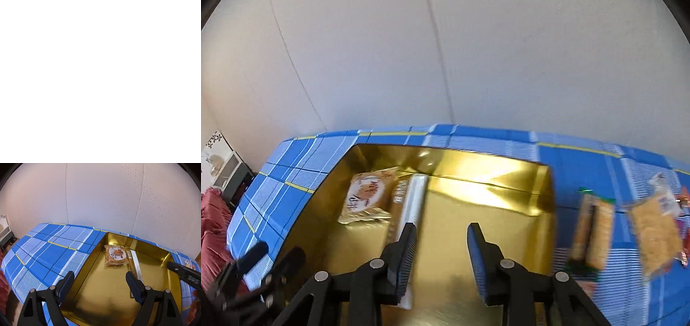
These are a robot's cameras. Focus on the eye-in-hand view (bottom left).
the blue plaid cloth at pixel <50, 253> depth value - 24.4 centimeters
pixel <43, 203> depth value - 36.8 centimeters
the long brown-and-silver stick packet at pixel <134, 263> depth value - 21.8 centimeters
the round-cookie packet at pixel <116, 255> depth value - 22.0 centimeters
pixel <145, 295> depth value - 6.0 centimeters
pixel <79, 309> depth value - 13.0 centimeters
